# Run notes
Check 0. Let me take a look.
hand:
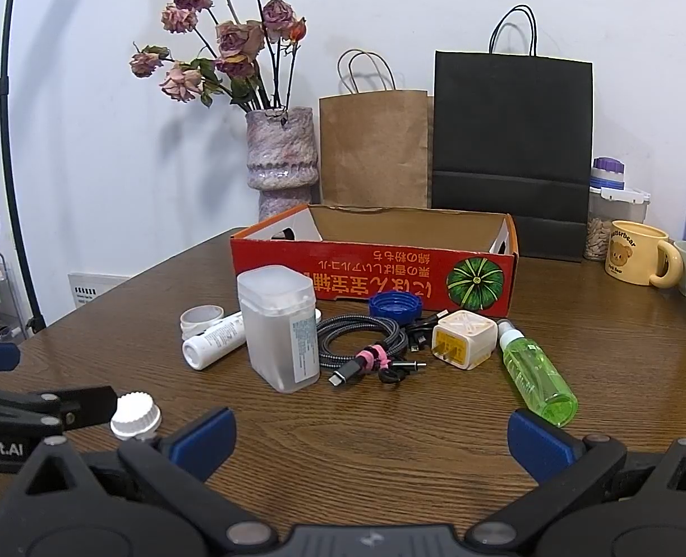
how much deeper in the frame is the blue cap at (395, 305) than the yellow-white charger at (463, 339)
9.8cm
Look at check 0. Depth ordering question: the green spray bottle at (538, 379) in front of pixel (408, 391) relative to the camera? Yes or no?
Yes
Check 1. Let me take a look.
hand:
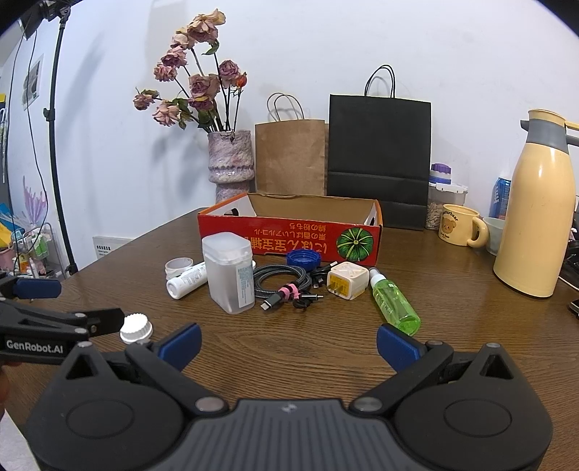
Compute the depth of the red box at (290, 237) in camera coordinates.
45.1cm
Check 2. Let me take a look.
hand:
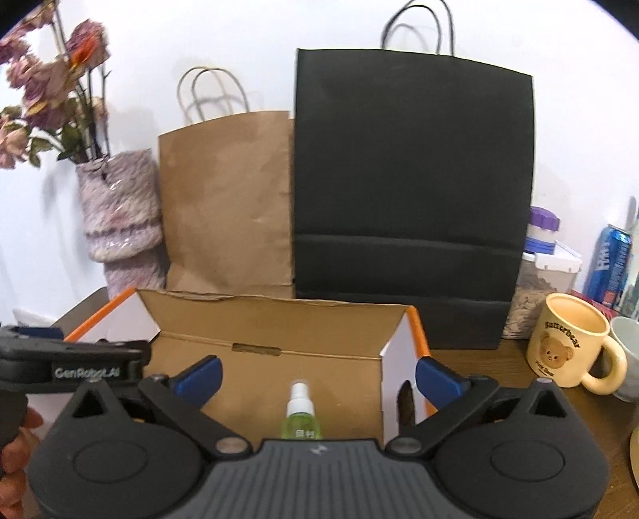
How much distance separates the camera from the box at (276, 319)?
31.3cm
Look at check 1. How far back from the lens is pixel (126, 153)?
90.5cm
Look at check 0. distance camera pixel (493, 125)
59.1cm
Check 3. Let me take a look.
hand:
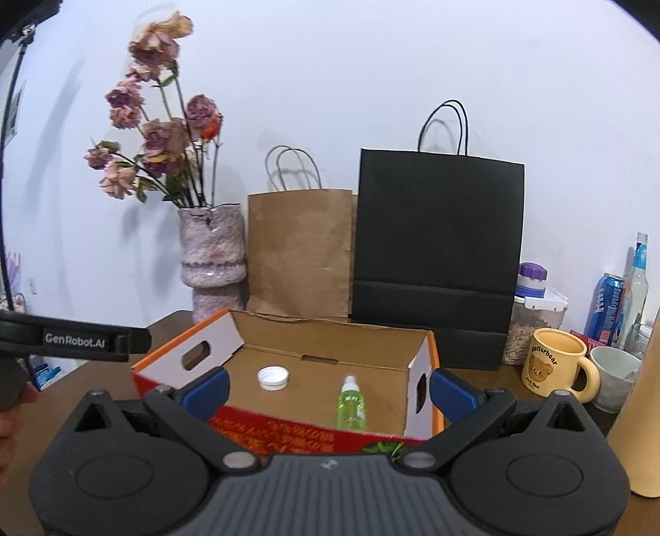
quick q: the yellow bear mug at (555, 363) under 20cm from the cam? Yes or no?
No
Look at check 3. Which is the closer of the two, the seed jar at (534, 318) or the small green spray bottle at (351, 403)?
The small green spray bottle
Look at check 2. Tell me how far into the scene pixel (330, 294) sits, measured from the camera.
32.8cm
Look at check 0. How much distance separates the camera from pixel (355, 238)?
69.2cm
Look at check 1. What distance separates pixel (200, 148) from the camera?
82.2cm
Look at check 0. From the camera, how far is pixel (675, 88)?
53.1cm
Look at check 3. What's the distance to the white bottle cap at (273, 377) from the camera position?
40.4cm
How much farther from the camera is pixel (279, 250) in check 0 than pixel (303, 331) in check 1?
19.0cm
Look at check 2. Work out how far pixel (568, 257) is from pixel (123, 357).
44.9cm
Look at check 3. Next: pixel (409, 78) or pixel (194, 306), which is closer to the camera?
Pixel (409, 78)
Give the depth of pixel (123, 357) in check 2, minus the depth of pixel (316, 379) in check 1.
-8.9cm
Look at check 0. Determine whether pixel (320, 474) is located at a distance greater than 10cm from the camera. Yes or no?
Yes
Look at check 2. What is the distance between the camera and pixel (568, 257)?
27.3cm
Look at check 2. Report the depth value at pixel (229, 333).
33.3cm
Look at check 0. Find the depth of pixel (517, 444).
11.4cm
